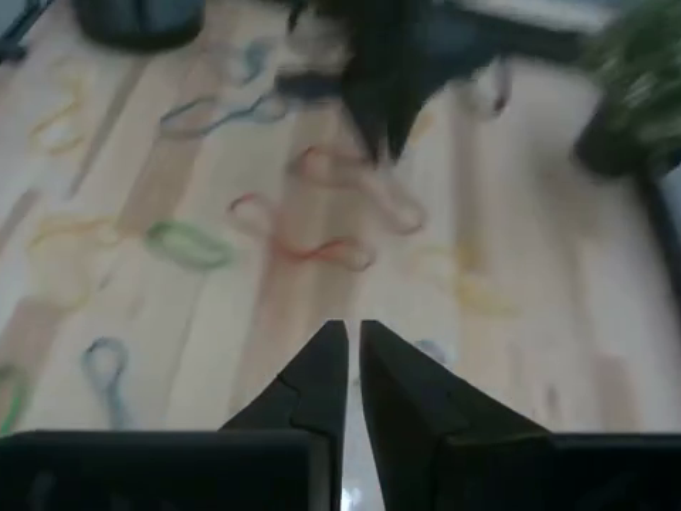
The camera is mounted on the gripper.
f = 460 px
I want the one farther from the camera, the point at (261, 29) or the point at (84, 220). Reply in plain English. The point at (261, 29) is deeper.
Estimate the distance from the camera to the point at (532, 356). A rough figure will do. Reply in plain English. Somewhere near 41 centimeters.
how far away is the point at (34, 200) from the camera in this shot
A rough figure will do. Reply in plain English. Somewhere near 39 centimeters.
